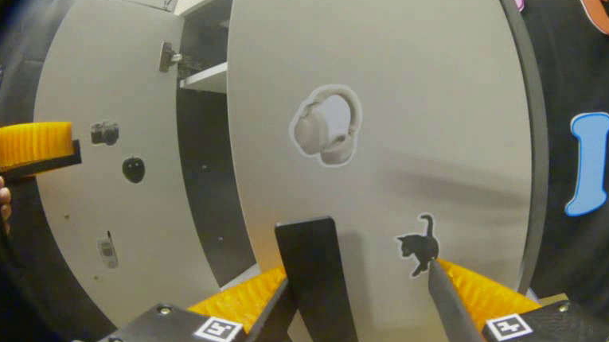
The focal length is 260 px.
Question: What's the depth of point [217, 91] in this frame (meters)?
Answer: 0.486

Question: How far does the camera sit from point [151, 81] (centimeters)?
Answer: 33.8

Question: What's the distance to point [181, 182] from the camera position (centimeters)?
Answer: 40.6

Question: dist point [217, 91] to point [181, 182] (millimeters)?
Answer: 218

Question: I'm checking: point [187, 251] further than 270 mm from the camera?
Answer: Yep

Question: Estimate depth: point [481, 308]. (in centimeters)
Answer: 7.6

